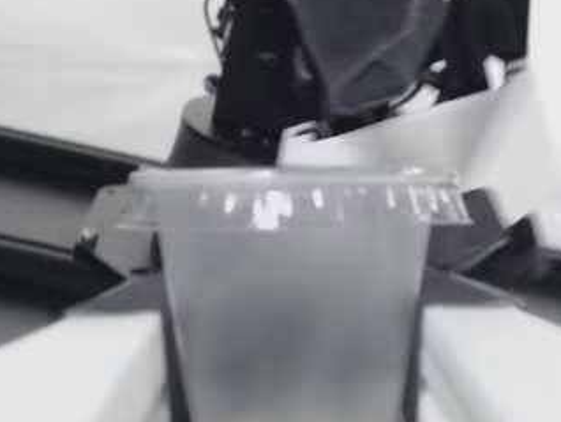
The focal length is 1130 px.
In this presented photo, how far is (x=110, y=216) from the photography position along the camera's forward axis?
0.577 meters

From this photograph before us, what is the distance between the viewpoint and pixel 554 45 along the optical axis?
837 mm

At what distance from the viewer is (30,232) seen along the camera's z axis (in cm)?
62.2

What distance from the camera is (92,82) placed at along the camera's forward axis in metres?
0.889

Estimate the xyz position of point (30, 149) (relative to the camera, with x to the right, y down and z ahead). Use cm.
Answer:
(-15.8, -3.9, 71.7)

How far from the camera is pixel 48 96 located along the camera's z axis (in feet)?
2.904

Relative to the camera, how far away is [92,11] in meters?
0.875

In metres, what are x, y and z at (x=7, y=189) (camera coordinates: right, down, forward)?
(-0.161, -0.013, 0.672)

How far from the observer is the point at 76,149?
0.723 metres

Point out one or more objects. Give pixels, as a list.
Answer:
- cup (290, 320)

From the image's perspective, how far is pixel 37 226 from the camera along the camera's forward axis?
0.633m
